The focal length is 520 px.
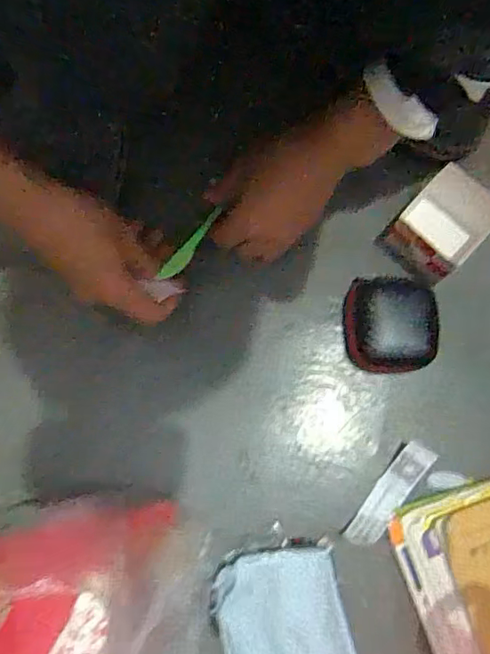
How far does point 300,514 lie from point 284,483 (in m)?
0.027

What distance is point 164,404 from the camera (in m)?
0.431

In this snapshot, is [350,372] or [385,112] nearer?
[385,112]

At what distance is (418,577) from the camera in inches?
15.51

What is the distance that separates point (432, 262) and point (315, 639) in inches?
11.79

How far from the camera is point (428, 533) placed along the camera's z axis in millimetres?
395

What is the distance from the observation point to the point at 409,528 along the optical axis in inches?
15.76

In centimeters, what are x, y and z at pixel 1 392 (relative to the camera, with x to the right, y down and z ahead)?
(-20.3, 5.5, 44.5)

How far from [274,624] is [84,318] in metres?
0.280

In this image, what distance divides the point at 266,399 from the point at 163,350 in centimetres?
9.5

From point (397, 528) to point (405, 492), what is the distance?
2.9 centimetres

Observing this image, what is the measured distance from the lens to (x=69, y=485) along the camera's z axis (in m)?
0.416

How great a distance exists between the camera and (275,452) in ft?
1.405

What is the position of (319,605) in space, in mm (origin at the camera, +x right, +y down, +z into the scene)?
(56, 207, 383)

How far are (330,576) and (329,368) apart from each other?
16.1cm

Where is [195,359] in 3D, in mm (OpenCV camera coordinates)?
(-41, 27, 439)

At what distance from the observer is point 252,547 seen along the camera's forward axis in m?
0.401

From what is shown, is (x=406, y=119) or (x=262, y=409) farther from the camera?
(x=262, y=409)

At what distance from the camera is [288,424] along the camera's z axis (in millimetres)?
433

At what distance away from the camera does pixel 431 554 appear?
39.3 centimetres

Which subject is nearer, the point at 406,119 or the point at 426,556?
the point at 406,119
